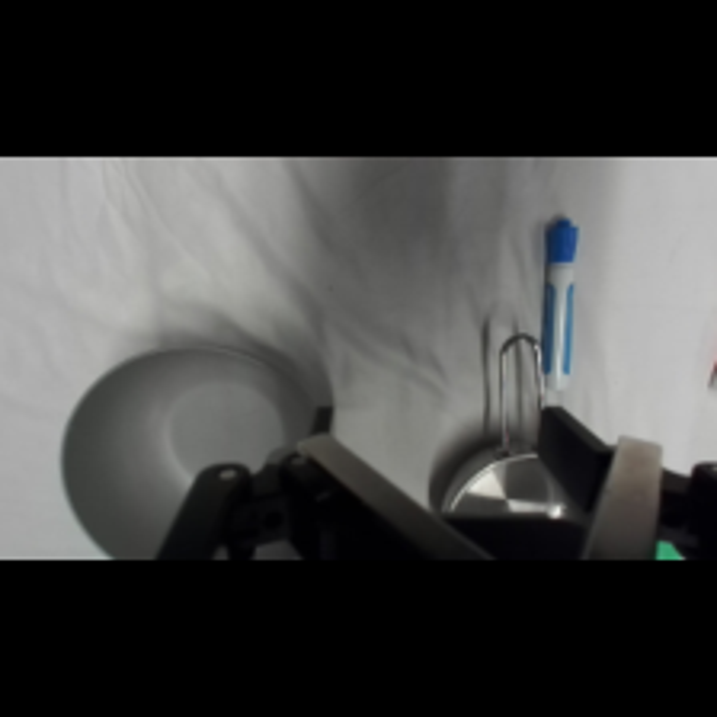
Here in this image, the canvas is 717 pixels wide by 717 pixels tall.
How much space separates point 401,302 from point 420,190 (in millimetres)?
79

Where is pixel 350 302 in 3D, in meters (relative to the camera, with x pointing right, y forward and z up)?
(-0.007, 0.287, 0.045)

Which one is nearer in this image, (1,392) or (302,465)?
(302,465)

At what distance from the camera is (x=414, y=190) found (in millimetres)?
273

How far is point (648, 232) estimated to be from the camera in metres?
0.287

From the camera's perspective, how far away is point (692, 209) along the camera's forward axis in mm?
285

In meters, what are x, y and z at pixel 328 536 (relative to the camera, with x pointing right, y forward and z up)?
(-0.008, 0.094, -0.042)

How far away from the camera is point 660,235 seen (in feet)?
0.943

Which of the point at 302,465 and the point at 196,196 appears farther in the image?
the point at 196,196

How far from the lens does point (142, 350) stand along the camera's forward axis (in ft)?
0.946

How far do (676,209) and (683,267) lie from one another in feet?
0.141

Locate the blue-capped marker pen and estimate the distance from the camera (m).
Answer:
(558,315), 0.291 m

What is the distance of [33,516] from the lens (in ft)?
1.027

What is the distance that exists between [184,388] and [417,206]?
0.218 m

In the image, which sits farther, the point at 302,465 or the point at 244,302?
the point at 244,302

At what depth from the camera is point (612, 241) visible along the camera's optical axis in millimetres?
287

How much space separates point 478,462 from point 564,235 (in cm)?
18.1

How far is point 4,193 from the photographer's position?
10.25 inches
